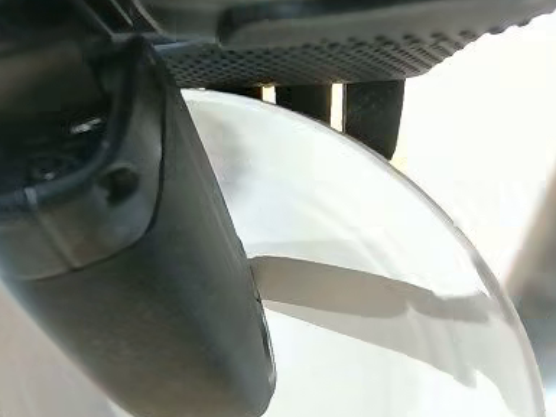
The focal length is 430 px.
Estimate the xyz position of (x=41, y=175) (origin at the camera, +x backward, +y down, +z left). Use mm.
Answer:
(-49, -4, 27)

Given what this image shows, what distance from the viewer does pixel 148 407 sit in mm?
73

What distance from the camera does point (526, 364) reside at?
10.2 cm

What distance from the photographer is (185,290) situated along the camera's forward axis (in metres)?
0.061

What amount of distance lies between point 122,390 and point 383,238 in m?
0.070

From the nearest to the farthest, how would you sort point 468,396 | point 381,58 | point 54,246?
point 54,246
point 381,58
point 468,396

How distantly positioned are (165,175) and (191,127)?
11 mm

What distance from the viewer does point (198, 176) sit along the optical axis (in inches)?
2.40

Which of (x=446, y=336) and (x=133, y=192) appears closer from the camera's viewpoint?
(x=133, y=192)

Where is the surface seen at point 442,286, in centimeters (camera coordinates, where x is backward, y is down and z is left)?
(-10.5, 1.9, -4.0)

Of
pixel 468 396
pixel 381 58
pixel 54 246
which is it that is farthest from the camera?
pixel 468 396

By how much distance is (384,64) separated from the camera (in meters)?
0.081

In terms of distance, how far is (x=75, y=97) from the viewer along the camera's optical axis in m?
0.053

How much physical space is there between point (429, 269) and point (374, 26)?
0.062 meters

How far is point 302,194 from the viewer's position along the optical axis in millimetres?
113

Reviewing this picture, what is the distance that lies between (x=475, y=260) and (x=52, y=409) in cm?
14.2

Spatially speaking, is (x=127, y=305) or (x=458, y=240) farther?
(x=458, y=240)

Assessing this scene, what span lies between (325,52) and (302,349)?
92 mm

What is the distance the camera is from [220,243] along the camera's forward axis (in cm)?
6.7

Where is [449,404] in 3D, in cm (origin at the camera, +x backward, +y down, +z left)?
(-11.6, 5.4, -4.8)

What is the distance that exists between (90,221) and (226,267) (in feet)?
0.078

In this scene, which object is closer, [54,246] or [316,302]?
[54,246]

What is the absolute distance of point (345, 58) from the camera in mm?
78
